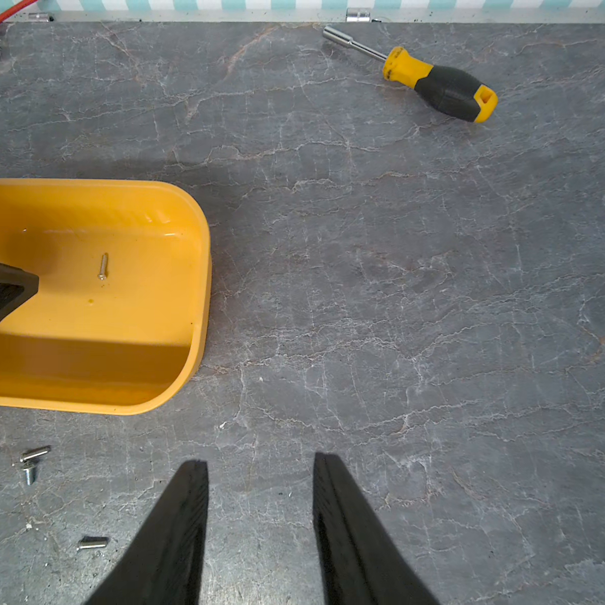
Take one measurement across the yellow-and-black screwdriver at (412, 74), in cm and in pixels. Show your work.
Real size ≈ 18.8 cm
Edges: (323, 36), (493, 109)
Apparent size = √((493 - 323)² + (109 - 36)²) = 185 px
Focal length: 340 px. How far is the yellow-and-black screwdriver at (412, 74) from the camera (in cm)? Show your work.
Depth = focal length × real size / apparent size = 340 × 18.8 / 185 = 34.6 cm
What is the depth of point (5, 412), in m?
0.302
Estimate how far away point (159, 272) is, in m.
0.320
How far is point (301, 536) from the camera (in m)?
0.264
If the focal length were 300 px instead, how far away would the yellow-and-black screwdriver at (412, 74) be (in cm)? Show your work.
Depth = focal length × real size / apparent size = 300 × 18.8 / 185 = 30.5 cm
